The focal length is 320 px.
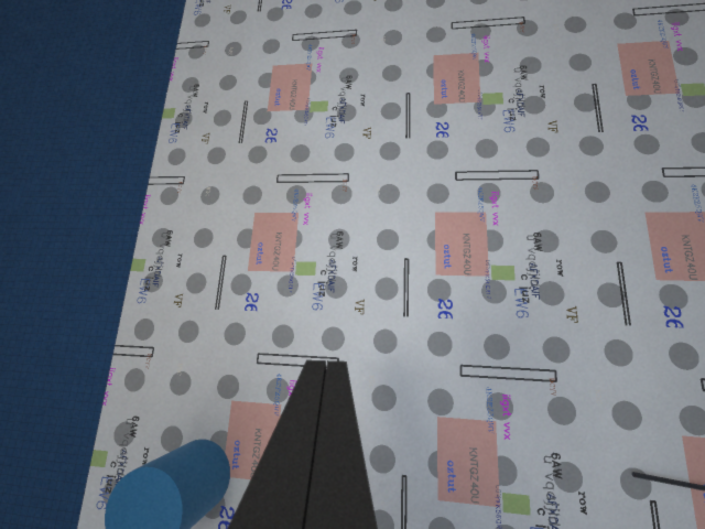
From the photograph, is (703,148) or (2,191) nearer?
(703,148)

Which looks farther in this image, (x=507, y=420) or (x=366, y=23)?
(x=366, y=23)

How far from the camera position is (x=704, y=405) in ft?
0.691

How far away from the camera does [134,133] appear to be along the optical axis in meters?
1.129

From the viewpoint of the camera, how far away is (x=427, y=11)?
1.015ft

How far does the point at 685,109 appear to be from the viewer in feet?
0.843

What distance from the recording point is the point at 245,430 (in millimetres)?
242

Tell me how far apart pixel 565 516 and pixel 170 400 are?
288 mm

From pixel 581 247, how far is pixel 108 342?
3.860 ft

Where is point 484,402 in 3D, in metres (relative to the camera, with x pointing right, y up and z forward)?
(0.092, -0.097, 0.227)

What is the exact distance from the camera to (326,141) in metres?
0.290

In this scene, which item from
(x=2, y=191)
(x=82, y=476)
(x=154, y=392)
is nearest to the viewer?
(x=154, y=392)

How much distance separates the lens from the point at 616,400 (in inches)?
8.55

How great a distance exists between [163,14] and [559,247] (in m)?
1.636

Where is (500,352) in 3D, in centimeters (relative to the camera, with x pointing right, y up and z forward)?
(10.7, -6.3, 23.3)

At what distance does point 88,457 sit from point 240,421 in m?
1.002

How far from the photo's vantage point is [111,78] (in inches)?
47.30
